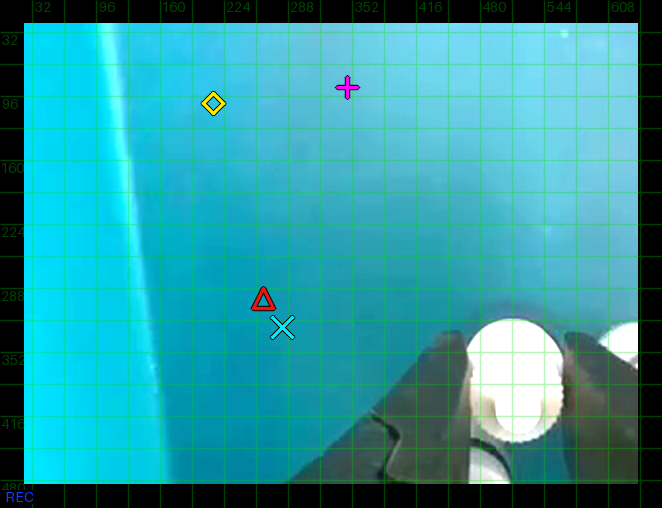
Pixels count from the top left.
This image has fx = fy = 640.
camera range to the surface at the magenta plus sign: 5.2 in
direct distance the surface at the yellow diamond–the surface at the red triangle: 1.6 in
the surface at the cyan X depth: 5.5 in
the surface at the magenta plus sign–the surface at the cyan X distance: 2.0 in
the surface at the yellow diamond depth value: 5.4 in
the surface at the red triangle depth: 5.5 in
